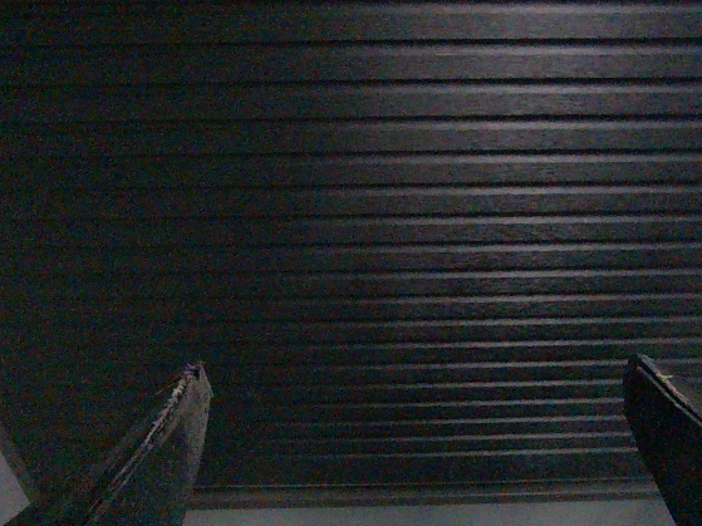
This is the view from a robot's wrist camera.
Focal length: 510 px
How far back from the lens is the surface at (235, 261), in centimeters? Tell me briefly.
The distance from the camera to the surface at (235, 261) is 37.7 centimetres.
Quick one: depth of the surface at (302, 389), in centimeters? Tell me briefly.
The surface at (302, 389) is at a depth of 43.6 centimetres.
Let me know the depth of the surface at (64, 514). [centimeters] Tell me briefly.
From the viewpoint of this photo, the surface at (64, 514) is 6.6 centimetres away.
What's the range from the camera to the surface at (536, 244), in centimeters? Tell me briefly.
Looking through the camera, the surface at (536, 244) is about 36.9 centimetres away.
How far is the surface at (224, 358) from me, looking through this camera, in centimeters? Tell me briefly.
Along the camera's viewing axis, the surface at (224, 358) is 42.0 centimetres out.
